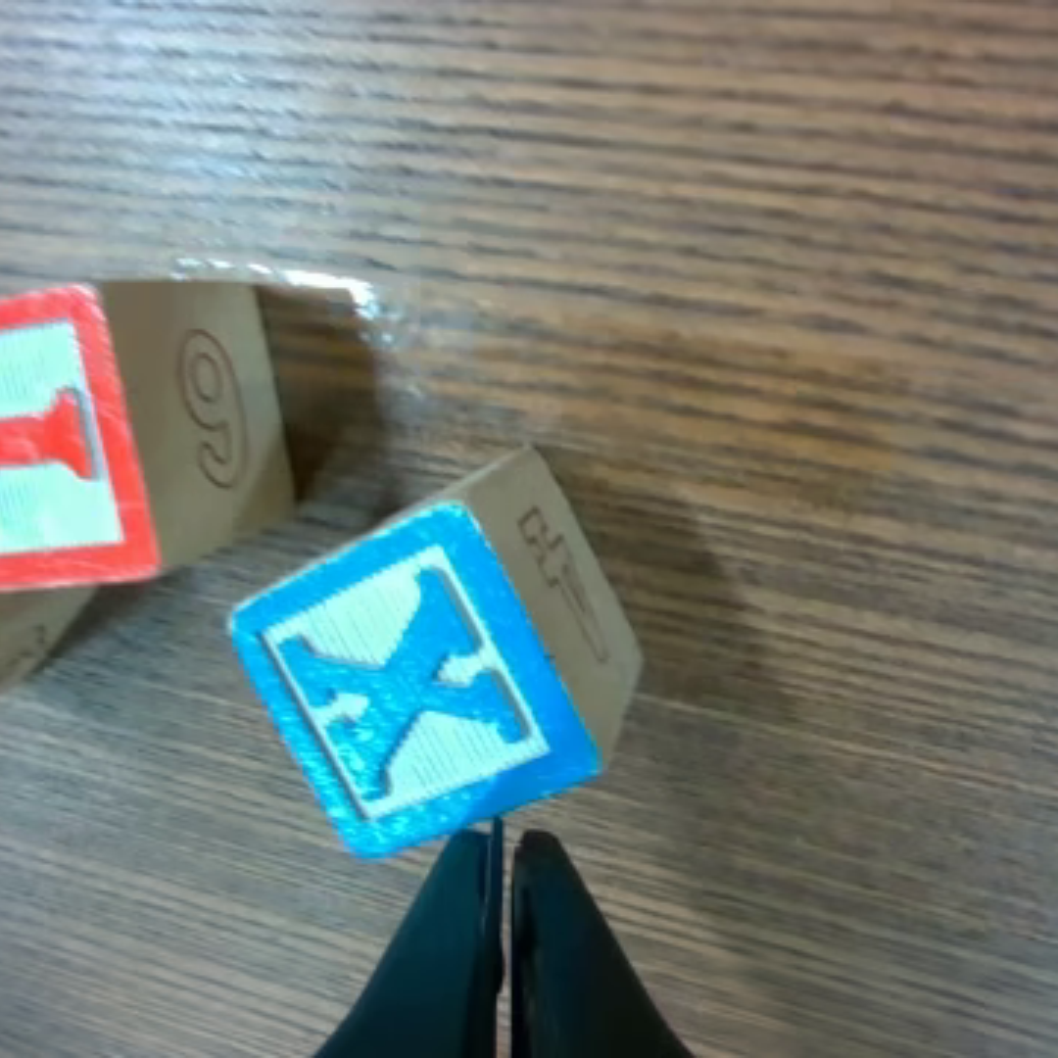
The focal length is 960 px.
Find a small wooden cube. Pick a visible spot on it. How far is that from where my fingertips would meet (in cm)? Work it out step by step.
Where the fingertips would meet: at (503, 876), depth ≈ 9.5 cm
Small wooden cube: at (439, 648), depth ≈ 8.9 cm
Forward = object depth − fingertip depth = 8.9 − 9.5 = -0.6 cm
Right of the fingertips ≈ -0.6 cm
Down from the fingertips ≈ -2.4 cm
Total distance = √(forward² + right² + down²) = √((-0.6)² + (-0.6)² + (-2.4)²) = 2.5 cm
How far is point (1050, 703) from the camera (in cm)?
10.6
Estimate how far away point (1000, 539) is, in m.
0.103
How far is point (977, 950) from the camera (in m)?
0.115
